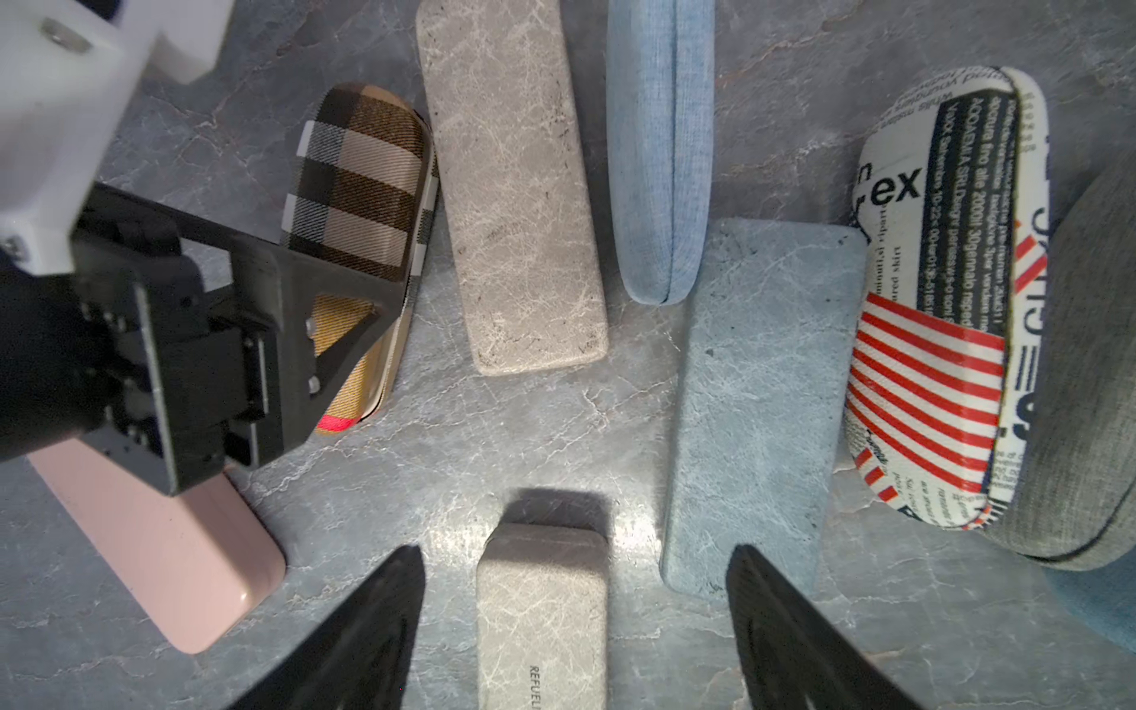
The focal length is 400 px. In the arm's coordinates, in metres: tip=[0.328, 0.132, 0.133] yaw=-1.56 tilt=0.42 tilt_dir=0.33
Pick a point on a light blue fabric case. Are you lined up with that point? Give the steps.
Light blue fabric case: at (660, 33)
Where the gripper would land: (604, 428)
Gap right in the image ≈ 0.022 m
Gap up in the image ≈ 0.150 m
Image right, in the arm's axes = (cos(yaw), sin(yaw)) = (cos(-1.56), sin(-1.56)) = (0.011, -1.000)
Image up, in the arm's axes = (-sin(yaw), cos(yaw)) = (1.000, 0.011)
Move = gap right × image right + gap up × image up = 0.022 × (0.011, -1.000) + 0.150 × (1.000, 0.011) = (0.150, -0.020) m
Target = tip + move = (0.328, 0.132) + (0.150, -0.020) = (0.478, 0.112) m
Distance to move = √(0.150² + (-0.020)²) = 0.151 m
Lined up (within 0.02 m)? 0.151 ≥ 0.02, so no
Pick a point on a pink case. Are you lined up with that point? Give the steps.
Pink case: at (191, 553)
Where the gripper would land: (604, 428)
Gap right in the image ≈ -0.234 m
Gap up in the image ≈ -0.069 m
Image right, in the arm's axes = (cos(yaw), sin(yaw)) = (cos(-1.56), sin(-1.56)) = (0.011, -1.000)
Image up, in the arm's axes = (-sin(yaw), cos(yaw)) = (1.000, 0.011)
Move = gap right × image right + gap up × image up = -0.234 × (0.011, -1.000) + (-0.069) × (1.000, 0.011) = (-0.072, 0.233) m
Target = tip + move = (0.328, 0.132) + (-0.072, 0.233) = (0.256, 0.365) m
Distance to move = √((-0.072)² + 0.233²) = 0.244 m
Lined up (within 0.02 m)? 0.244 ≥ 0.02, so no
